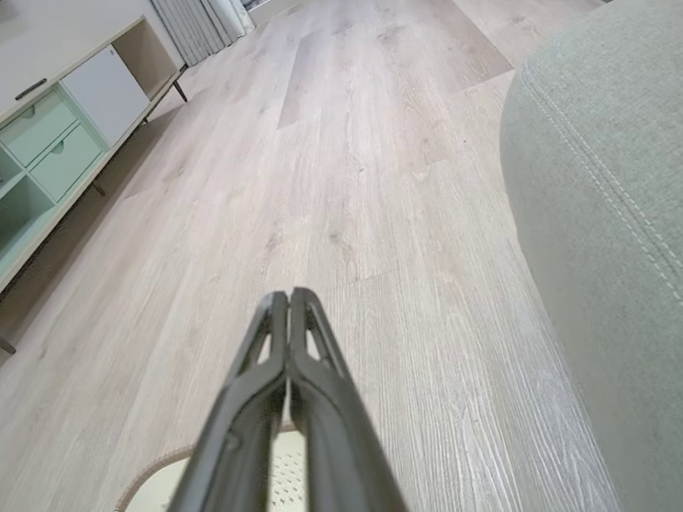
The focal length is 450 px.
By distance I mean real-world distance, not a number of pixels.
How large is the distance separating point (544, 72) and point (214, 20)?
12.031ft

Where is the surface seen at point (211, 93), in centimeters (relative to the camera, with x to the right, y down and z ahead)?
(-75.4, -94.6, 254.9)

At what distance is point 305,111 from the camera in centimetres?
164.3

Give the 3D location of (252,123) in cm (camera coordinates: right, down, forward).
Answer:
(-36.0, -53.7, 180.8)

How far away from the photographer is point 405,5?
6.860ft

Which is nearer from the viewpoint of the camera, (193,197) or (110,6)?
(193,197)

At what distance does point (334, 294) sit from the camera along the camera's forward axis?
2.794 feet

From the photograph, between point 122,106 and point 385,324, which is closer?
point 385,324

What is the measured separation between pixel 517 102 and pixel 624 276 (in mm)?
213

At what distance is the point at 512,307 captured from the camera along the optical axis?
0.683 meters

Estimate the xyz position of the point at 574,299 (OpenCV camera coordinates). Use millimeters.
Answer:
(138, 26, 295)

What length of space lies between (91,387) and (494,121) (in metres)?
1.070

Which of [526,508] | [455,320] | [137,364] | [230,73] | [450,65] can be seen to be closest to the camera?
[526,508]

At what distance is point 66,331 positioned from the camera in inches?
46.84

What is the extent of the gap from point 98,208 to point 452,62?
1500 mm

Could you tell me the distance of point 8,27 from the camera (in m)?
1.898

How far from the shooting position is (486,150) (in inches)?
39.08

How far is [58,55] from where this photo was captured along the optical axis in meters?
2.162

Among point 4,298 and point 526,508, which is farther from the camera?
point 4,298

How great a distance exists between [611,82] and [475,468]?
422mm

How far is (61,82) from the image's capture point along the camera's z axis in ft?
5.250

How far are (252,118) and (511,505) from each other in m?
1.660

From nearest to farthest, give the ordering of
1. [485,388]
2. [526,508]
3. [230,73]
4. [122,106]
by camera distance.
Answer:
[526,508], [485,388], [122,106], [230,73]
